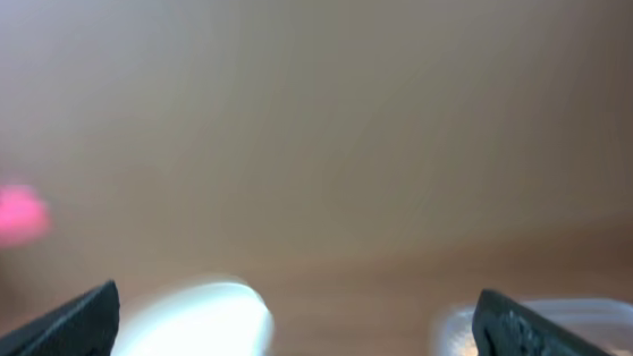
| the surface at x=116, y=270 / the surface at x=616, y=65 distance | 37.8 inches |
| the surface at x=96, y=9 / the surface at x=424, y=135 distance | 23.8 inches |
| the surface at x=15, y=174 / the surface at x=445, y=109 distance | 34.8 inches |
| the surface at x=424, y=135 depth | 23.0 inches |
| the surface at x=116, y=270 depth (from camera) | 31.2 inches |
| range to the surface at x=15, y=174 | 30.2 inches |
